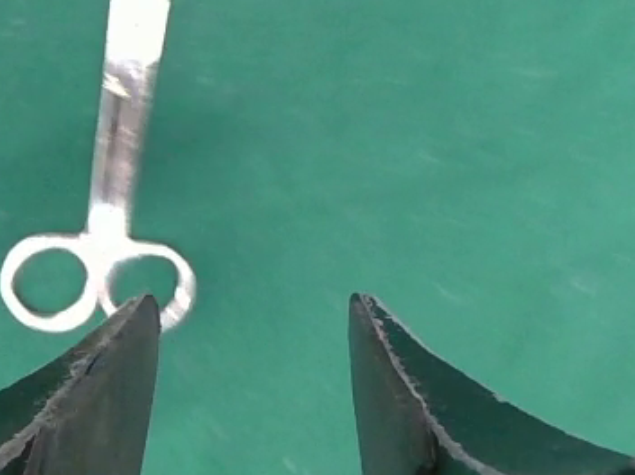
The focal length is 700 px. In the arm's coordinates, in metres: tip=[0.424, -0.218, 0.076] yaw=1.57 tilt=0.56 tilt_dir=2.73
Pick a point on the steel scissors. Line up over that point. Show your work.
Steel scissors: at (105, 245)
Going straight down, the gripper lands at: (214, 209)
Offset right in the image ≈ -0.031 m
Offset up in the image ≈ -0.008 m
Image right, in the arm's axes = (cos(yaw), sin(yaw)) = (cos(1.57), sin(1.57)) = (0.001, 1.000)
Image up, in the arm's axes = (-sin(yaw), cos(yaw)) = (-1.000, 0.001)
Move = offset right × image right + offset up × image up = -0.031 × (0.001, 1.000) + (-0.008) × (-1.000, 0.001) = (0.008, -0.031) m
Goal = tip + move = (0.424, -0.218) + (0.008, -0.031) = (0.432, -0.249) m
Distance to move = √(0.008² + (-0.031)²) = 0.032 m
Lined up before moving (within 0.02 m)? 0.032 ≥ 0.02, so no
